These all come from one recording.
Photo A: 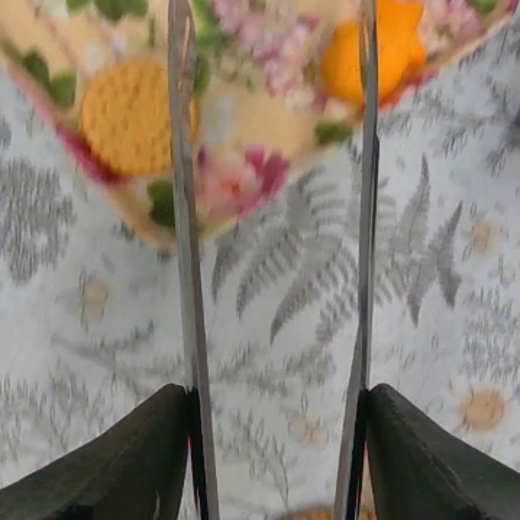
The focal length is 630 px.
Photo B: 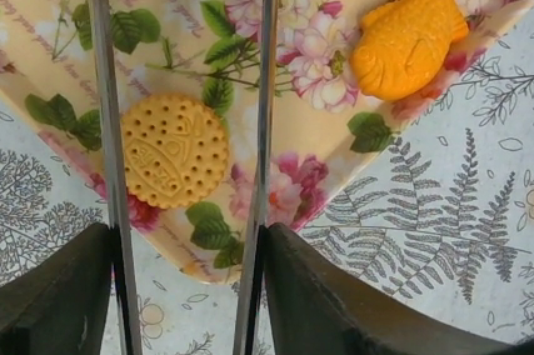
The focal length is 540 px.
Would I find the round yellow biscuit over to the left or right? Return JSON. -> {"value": "left"}
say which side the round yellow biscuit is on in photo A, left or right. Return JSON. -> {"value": "left"}
